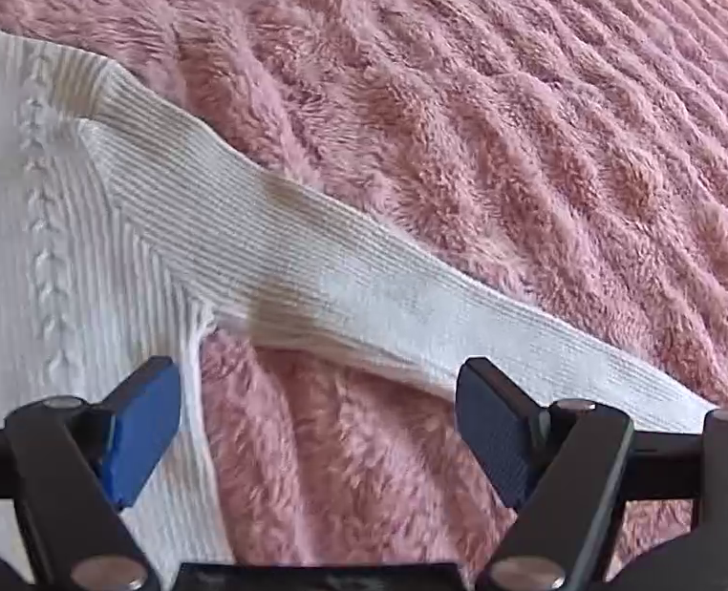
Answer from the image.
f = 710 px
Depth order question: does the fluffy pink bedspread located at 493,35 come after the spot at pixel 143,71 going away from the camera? yes
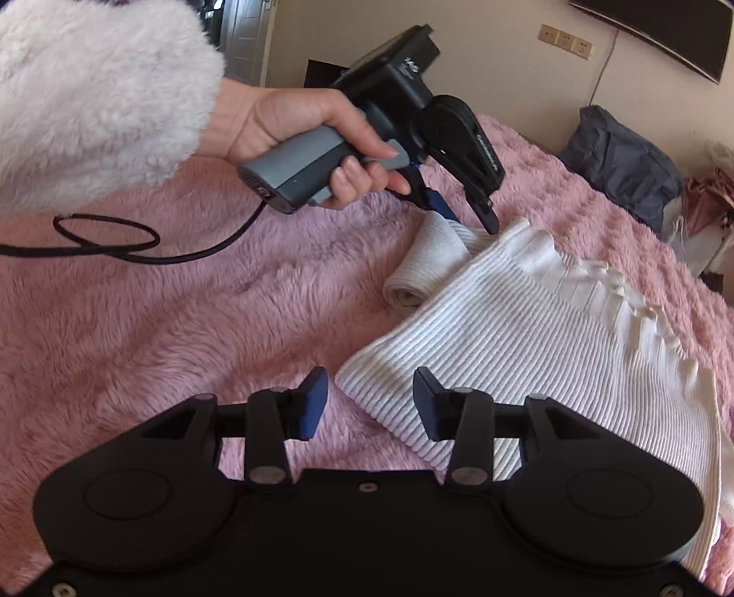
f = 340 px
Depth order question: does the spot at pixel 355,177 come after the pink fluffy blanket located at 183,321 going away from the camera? yes
